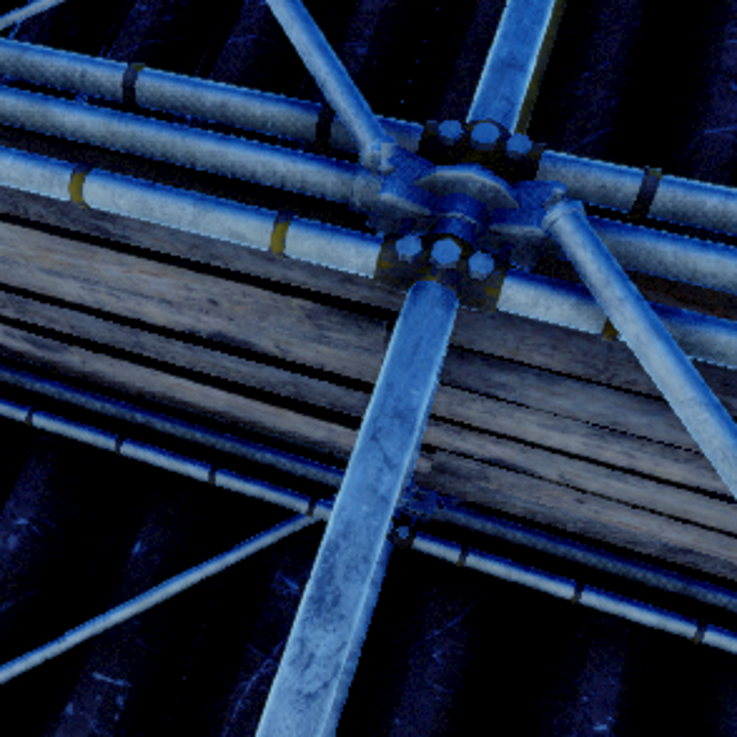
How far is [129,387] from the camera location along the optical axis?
8.62 ft

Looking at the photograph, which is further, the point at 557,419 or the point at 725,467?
the point at 557,419

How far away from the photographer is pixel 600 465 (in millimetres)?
2041

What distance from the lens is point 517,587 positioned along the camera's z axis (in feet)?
9.12

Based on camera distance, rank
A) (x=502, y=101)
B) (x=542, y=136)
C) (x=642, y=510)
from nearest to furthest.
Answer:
(x=502, y=101) → (x=642, y=510) → (x=542, y=136)

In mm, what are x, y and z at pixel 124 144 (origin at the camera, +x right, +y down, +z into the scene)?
(-416, -373, 1341)

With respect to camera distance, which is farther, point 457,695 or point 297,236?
point 457,695

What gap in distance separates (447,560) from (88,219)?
59.8 inches

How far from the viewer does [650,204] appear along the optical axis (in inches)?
51.0

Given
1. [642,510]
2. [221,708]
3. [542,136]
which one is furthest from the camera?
[542,136]

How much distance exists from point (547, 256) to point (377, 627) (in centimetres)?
169

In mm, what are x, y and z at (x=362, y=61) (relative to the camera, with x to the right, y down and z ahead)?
(-56, -1302, 3624)

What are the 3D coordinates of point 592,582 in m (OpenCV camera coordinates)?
(0.71, 0.71, 2.68)

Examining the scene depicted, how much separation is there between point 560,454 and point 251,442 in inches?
42.3

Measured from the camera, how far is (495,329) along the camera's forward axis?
5.33ft

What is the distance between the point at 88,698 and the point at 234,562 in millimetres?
642

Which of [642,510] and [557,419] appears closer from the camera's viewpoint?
[557,419]

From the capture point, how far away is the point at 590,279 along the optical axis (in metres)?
1.18

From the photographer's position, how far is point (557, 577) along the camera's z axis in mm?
2529

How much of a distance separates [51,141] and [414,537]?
1624 millimetres

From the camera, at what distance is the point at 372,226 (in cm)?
139

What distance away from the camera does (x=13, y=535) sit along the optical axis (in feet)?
8.63

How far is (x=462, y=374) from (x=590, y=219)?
0.62 m
